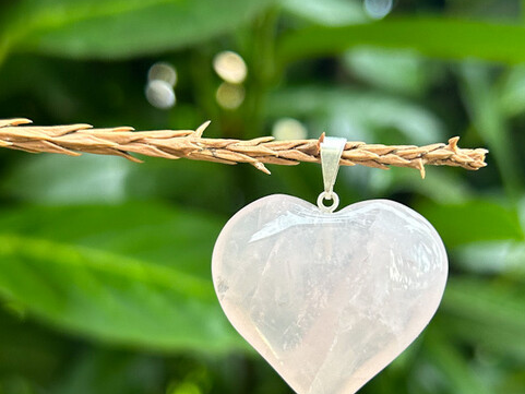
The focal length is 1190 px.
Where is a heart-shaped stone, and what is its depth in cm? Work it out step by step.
Position in the image: (327, 288)
Endpoints: (214, 284), (441, 295)
Apparent size = sqrt((441 - 214)^2 + (295 - 284)^2) = 227 px
Actual size ≈ 3.1 cm
Distance from the camera = focal length * actual size / apparent size = 1190 * 3.1 / 227 = 16.3 cm
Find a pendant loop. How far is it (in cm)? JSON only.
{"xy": [330, 170], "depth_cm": 15.4}
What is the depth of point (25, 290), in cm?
21.6
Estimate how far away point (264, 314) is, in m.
0.16
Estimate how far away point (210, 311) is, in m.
0.22
